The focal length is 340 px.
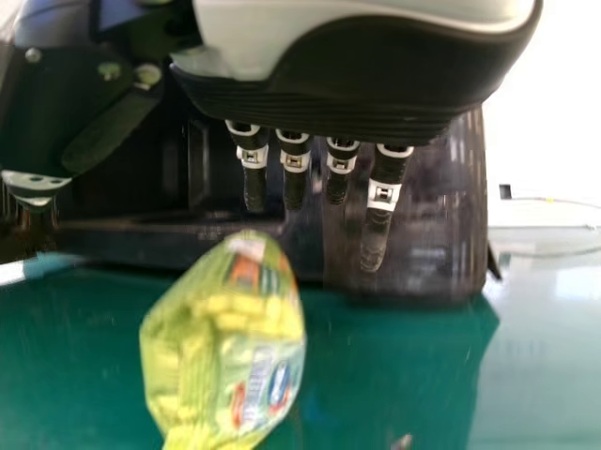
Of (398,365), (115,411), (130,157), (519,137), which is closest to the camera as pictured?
(115,411)

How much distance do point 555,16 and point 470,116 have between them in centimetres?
70.7

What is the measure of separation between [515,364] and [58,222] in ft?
1.42

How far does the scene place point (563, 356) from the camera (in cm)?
12.2

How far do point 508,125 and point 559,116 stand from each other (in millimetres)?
120

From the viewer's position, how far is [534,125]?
0.62 m

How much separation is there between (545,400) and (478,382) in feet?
0.10

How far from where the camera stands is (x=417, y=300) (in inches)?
8.23

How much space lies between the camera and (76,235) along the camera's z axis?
0.32 m

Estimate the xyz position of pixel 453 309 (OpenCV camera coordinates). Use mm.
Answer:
(90, 69, 203)

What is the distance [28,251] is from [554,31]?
3.272 feet

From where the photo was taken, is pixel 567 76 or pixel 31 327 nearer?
pixel 31 327

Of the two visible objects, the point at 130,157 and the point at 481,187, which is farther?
the point at 130,157

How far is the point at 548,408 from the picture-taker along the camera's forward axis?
9.1cm

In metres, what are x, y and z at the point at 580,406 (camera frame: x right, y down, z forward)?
(0.097, 0.074, 0.085)

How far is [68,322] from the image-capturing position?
18.1 cm

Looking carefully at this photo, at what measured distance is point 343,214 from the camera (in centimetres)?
21.6

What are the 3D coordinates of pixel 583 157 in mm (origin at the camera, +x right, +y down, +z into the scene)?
(567, -97, 575)

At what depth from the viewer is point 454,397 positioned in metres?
0.11

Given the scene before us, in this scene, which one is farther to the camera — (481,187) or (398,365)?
(481,187)

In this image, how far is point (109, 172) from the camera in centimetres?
41.9

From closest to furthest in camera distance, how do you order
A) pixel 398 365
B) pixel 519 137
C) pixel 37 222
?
pixel 398 365 < pixel 37 222 < pixel 519 137

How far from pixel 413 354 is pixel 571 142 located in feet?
2.26
